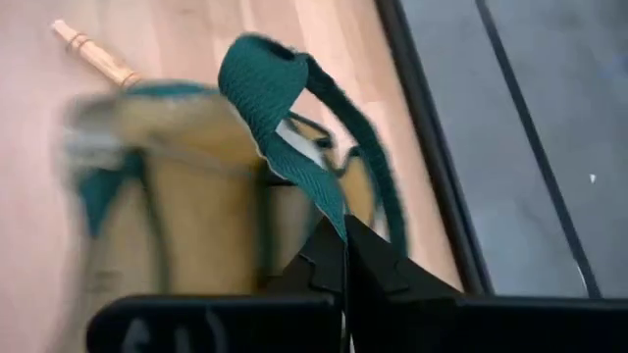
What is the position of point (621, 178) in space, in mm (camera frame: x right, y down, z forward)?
(1313, 14, 1341)

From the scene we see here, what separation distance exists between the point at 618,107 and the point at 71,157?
2.005 meters

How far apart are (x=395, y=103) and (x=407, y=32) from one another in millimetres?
83

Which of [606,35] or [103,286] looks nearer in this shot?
[103,286]

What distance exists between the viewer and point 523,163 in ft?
4.036

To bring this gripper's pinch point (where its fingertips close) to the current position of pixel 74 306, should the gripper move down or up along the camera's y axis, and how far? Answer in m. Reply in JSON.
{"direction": "down", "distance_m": 0.078}

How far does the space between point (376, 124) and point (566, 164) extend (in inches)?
53.63

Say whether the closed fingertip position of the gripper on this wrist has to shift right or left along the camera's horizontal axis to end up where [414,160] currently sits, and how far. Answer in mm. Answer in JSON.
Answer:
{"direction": "right", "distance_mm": 97}

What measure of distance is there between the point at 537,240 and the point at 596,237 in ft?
0.995

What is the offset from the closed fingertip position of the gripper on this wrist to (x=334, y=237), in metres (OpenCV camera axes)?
(-0.005, -0.002, -0.023)

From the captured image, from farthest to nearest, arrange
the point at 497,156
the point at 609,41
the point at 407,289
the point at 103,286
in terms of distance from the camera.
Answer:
the point at 609,41, the point at 497,156, the point at 103,286, the point at 407,289

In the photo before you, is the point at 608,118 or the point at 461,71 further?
the point at 608,118

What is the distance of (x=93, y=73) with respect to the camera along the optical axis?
0.272m

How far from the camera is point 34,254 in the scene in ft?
0.765

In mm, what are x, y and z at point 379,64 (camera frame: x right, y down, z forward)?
(74, -123, 351)

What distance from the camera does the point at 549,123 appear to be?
1.313 metres

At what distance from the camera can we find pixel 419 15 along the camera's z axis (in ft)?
3.974

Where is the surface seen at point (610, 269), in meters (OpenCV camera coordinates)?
(1.145, 0.359, 1.212)

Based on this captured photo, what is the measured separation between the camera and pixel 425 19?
4.003ft

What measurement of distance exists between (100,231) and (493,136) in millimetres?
1309

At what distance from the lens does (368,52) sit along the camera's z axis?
1.151ft

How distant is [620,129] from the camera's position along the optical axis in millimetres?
1408

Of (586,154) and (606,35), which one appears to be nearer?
(586,154)

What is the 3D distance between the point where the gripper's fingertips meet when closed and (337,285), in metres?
0.047

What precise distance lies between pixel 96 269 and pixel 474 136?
123.4 cm

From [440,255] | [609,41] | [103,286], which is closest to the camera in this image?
[103,286]

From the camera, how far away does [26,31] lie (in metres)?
0.265
